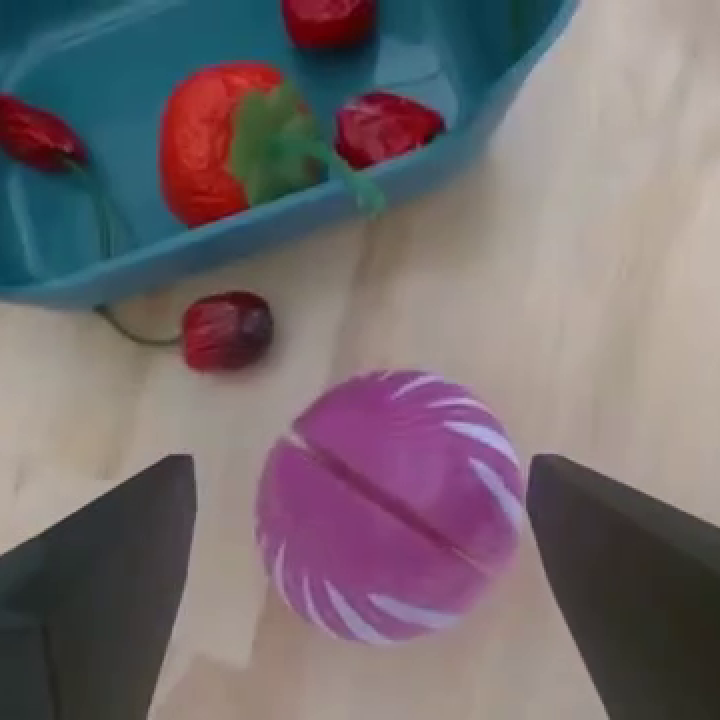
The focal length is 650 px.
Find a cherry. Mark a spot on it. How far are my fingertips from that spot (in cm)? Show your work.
Where the fingertips would meet: at (374, 475), depth ≈ 10.9 cm
Cherry: at (227, 331), depth ≈ 15.3 cm
Forward = object depth - fingertip depth = 15.3 - 10.9 = 4.4 cm
Right of the fingertips ≈ -3.0 cm
Down from the fingertips ≈ -2.6 cm
Straight-line distance = √(forward² + right² + down²) = √(4.4² + (-3.0)² + (-2.6)²) = 5.9 cm
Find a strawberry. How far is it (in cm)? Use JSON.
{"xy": [227, 149], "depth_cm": 14.6}
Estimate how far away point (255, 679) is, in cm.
15.7
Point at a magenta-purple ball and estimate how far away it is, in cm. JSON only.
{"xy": [395, 507], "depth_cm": 11.3}
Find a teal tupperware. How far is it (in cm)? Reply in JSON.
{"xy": [121, 117], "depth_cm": 18.2}
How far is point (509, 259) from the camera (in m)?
0.16
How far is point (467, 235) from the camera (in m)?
0.17
